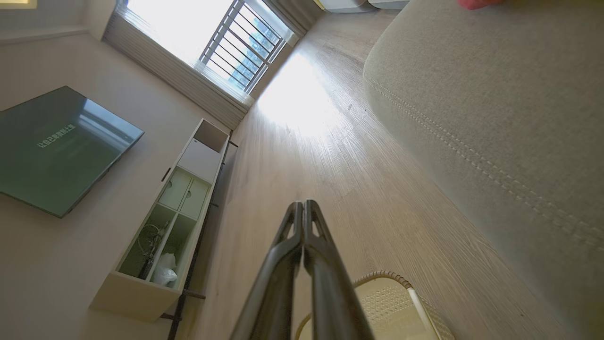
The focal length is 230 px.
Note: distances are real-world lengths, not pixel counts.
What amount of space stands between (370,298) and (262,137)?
185.5 cm

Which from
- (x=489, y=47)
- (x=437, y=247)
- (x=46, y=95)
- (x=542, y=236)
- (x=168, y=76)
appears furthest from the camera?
(x=168, y=76)

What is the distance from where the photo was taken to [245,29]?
3.163m

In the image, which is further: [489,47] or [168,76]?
[168,76]

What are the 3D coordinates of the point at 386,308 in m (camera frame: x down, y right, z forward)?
(0.266, 0.164, 0.448)

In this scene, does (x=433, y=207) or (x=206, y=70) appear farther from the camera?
(x=206, y=70)

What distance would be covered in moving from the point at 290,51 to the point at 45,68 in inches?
103.93

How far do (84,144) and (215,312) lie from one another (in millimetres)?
1604

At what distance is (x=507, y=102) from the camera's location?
17.2 cm

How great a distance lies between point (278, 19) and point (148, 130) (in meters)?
2.159

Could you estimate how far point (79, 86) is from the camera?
2127 millimetres

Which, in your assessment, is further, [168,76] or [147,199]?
[168,76]

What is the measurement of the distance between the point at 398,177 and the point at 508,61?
0.528 m

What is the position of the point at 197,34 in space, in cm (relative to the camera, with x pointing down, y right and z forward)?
(-182.4, -139.8, 311.7)

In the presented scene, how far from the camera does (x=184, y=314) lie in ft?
4.741

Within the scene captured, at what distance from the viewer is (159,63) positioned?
3.029 metres

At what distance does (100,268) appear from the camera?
1.321m

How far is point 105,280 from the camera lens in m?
1.043

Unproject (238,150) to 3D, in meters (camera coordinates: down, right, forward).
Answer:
(-0.222, -0.717, 2.664)

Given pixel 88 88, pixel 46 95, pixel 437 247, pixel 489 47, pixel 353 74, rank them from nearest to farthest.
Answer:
pixel 489 47, pixel 437 247, pixel 353 74, pixel 46 95, pixel 88 88

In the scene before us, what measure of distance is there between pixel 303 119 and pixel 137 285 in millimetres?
1267

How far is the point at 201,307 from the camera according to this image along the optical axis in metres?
1.307

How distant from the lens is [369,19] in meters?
1.514
